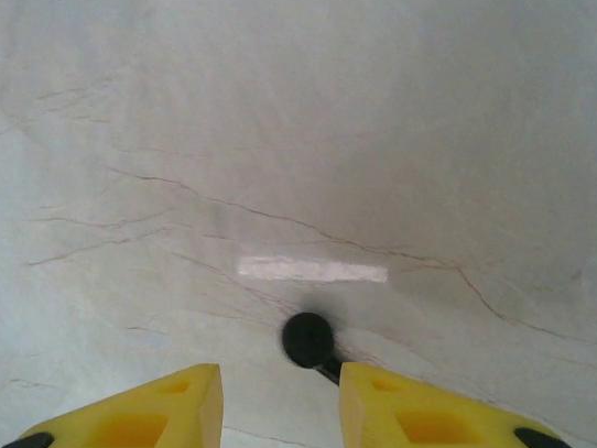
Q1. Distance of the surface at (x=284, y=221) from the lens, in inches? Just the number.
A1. 4.6

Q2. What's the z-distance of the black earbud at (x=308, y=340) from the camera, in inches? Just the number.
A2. 4.8

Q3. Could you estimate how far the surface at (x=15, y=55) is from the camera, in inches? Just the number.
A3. 5.1

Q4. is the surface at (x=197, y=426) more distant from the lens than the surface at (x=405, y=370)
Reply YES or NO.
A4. NO

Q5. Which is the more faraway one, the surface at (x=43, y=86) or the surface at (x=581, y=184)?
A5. surface at (x=43, y=86)

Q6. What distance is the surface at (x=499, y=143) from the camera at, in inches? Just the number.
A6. 3.6

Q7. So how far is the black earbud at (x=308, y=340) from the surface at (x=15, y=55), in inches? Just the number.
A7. 5.0

